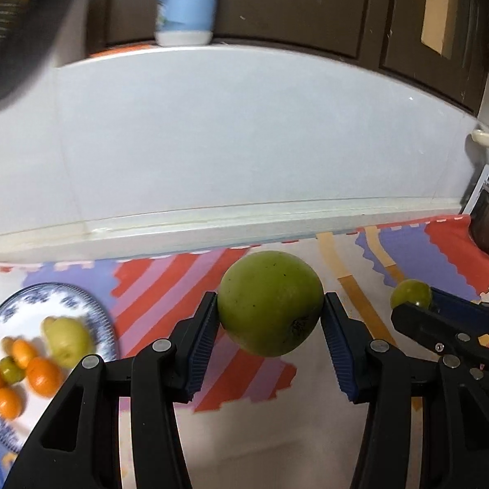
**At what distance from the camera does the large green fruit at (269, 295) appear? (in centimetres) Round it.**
10cm

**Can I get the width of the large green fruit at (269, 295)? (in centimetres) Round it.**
5cm

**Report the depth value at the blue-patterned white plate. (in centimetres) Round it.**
21cm

